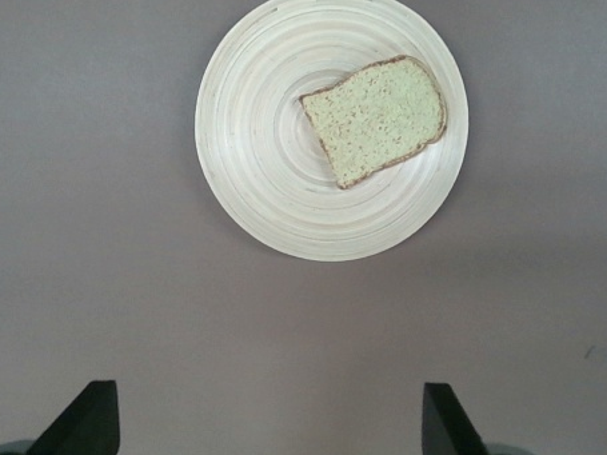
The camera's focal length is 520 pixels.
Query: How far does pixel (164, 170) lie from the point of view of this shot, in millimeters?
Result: 629mm.
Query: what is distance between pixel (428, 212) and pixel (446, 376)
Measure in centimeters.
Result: I'd say 22.6cm.
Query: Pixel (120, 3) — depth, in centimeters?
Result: Roughly 58.9cm from the viewpoint.
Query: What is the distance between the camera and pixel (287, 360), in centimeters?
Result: Roughly 67.0cm.
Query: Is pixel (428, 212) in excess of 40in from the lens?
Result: no
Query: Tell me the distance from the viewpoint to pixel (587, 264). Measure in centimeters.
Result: About 63.2cm.
